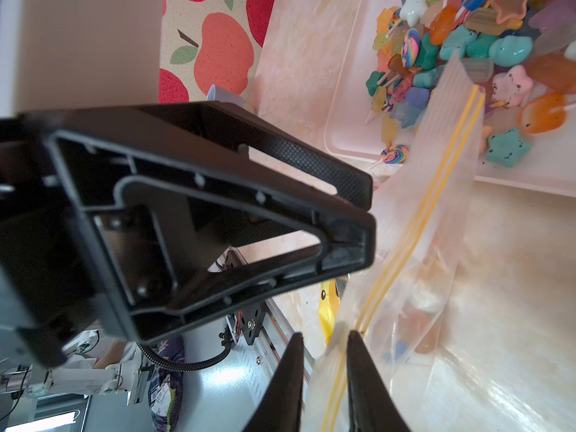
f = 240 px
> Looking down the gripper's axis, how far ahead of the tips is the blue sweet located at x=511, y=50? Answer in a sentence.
Depth-wise, along the approach, the blue sweet located at x=511, y=50 lies in front of the fingers by 11.4 cm.
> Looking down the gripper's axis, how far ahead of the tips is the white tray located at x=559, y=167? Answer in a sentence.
Depth-wise, along the approach, the white tray lies in front of the fingers by 7.7 cm.
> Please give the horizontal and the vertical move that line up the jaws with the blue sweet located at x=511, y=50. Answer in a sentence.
In the wrist camera view, aligning the jaws with the blue sweet located at x=511, y=50 takes a move of 11.7 cm right and 10.3 cm up.
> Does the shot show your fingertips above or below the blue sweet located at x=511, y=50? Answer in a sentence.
In the shot, the fingertips are below the blue sweet located at x=511, y=50.
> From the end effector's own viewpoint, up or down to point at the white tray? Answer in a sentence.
In image space, the end effector points at the white tray after moving up.
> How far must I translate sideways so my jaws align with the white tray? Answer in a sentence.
Measured sideways from the fingers, the position of the white tray is 13.9 cm right.
